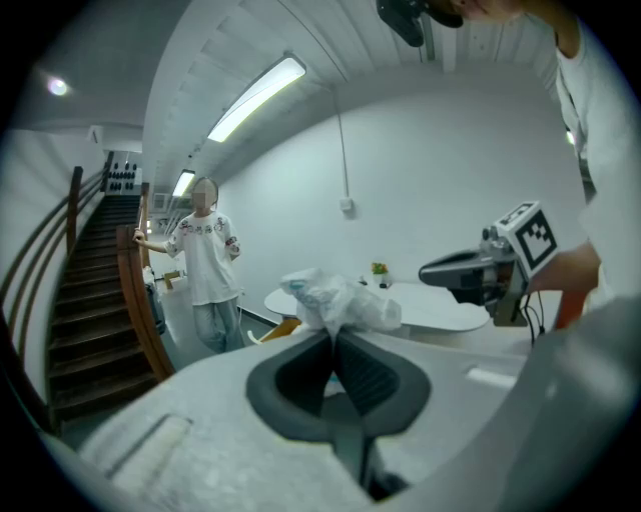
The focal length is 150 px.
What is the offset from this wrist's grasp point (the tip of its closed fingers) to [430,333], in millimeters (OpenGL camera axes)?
(371, -233, -334)

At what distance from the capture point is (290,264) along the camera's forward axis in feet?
4.718

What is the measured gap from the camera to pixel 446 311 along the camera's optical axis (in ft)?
1.692

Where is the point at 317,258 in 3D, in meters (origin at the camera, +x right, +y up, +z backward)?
(-0.059, -0.034, -1.267)

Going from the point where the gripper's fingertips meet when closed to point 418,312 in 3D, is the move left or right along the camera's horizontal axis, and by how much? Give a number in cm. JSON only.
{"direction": "right", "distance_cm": 38.6}

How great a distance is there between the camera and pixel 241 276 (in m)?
1.982

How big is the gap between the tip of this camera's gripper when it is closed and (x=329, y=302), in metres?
0.020

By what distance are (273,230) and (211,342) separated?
1160 mm

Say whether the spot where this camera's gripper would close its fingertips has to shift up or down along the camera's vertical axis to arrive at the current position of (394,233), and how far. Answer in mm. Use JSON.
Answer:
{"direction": "up", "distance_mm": 192}

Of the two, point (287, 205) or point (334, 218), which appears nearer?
point (334, 218)

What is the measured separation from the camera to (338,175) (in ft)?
3.558

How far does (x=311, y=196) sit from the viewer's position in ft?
4.031

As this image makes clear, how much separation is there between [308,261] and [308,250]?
0.098 meters

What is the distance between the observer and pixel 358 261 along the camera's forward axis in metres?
1.089

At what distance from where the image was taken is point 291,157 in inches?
50.86

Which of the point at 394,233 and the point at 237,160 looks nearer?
the point at 394,233

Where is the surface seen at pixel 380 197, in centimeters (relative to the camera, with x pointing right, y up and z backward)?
(37.2, 38.7, -95.3)

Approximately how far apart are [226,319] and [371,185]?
146.9cm

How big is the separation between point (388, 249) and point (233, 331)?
1.322m

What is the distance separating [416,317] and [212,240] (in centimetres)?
126.2

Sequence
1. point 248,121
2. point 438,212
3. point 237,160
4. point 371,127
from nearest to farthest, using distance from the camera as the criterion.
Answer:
1. point 438,212
2. point 371,127
3. point 248,121
4. point 237,160

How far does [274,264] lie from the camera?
1.567m

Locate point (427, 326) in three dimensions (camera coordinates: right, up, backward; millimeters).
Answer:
(365, -259, -451)

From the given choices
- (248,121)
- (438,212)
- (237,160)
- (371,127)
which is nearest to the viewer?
(438,212)

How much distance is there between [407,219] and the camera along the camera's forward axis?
0.884m

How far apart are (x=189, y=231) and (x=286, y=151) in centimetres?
114.1

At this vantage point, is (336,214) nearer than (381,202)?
No
